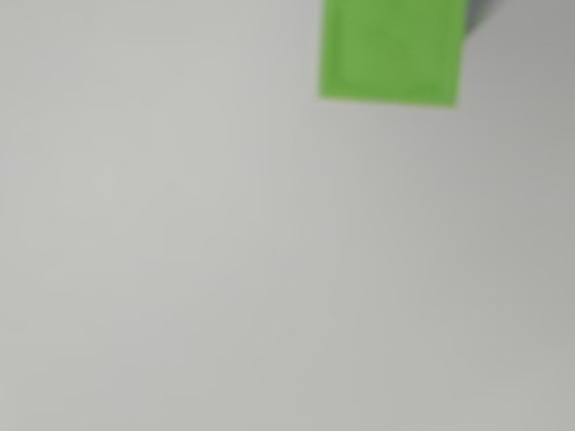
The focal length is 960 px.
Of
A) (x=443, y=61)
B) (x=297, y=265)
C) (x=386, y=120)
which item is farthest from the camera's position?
(x=297, y=265)

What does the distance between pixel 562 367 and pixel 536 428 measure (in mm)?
40

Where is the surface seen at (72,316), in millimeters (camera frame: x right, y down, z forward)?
(-113, 53, 527)

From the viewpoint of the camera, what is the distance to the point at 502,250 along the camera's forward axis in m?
0.489

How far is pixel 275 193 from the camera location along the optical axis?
49.0 cm

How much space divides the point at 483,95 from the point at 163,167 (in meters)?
0.164

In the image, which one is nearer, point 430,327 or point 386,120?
point 386,120

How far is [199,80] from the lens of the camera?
0.472 m

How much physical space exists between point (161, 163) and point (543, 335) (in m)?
0.219

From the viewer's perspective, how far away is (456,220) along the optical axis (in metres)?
0.485

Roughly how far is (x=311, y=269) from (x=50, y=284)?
137 millimetres

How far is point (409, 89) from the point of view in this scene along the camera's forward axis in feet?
1.190

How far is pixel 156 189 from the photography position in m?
0.496

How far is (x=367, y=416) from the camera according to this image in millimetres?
533

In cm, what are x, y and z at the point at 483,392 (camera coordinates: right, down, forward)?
(10.6, 9.6, 52.0)

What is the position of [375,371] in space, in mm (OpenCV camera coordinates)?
(48, 84, 522)

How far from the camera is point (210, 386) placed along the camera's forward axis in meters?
0.535

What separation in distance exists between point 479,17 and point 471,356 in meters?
0.183

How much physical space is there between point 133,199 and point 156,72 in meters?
0.068

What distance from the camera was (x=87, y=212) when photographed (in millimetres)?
504

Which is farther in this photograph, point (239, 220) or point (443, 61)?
point (239, 220)

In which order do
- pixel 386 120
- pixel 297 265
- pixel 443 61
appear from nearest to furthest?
1. pixel 443 61
2. pixel 386 120
3. pixel 297 265

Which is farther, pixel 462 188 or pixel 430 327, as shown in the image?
pixel 430 327
